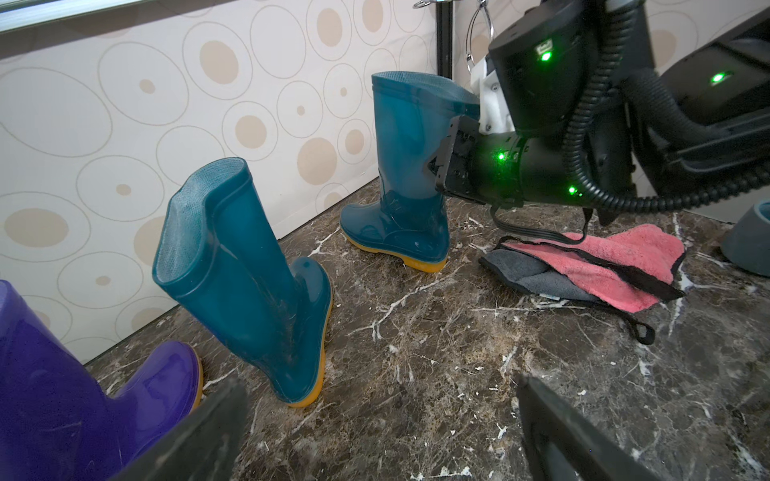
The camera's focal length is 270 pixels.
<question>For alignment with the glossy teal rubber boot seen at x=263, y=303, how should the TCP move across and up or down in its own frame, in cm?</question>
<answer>11.0 cm to the left and 7.5 cm down</answer>
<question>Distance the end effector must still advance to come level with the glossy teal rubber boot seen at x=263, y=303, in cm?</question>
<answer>13.7 cm</answer>
